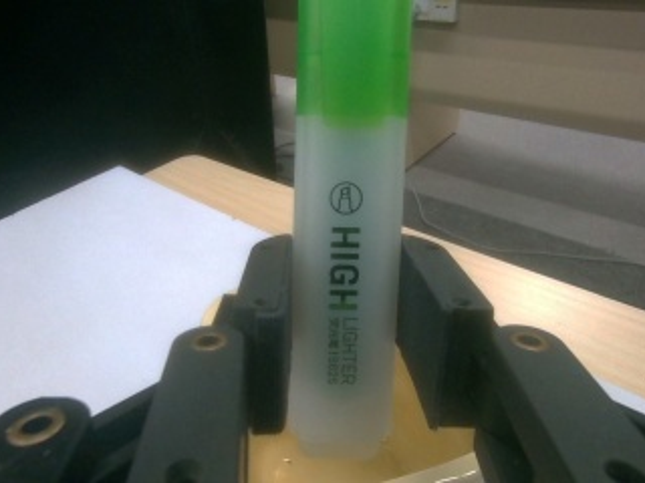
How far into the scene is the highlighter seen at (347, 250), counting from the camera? Estimated at 91 mm.
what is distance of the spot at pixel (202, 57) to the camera It's 852 mm away.
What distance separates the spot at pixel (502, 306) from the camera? It's 322 mm away.
